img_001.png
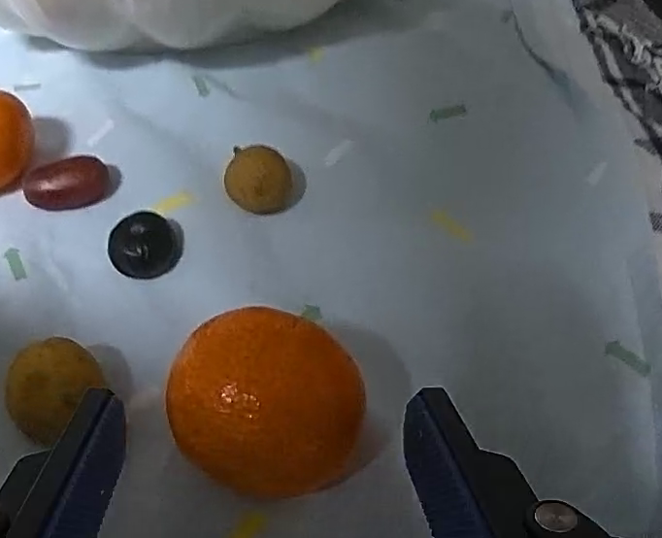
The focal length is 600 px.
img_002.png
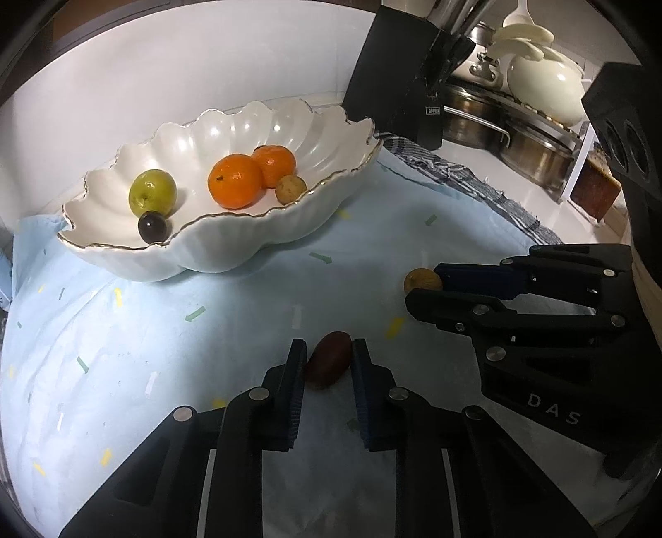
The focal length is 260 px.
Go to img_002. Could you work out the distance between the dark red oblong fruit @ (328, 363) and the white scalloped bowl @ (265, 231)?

Somewhere around 7.0 centimeters.

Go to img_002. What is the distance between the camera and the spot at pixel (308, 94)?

Around 34.4 centimeters.

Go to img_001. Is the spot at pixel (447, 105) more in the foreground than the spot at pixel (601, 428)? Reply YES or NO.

NO

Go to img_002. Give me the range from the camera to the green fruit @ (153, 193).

Roughly 16.9 centimeters from the viewpoint.

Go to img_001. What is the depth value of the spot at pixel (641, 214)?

I'd estimate 17.6 centimeters.

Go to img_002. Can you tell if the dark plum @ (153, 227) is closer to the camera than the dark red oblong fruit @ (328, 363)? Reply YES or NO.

NO

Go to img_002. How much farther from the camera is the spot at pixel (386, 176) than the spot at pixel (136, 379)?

Roughly 14.2 centimeters.

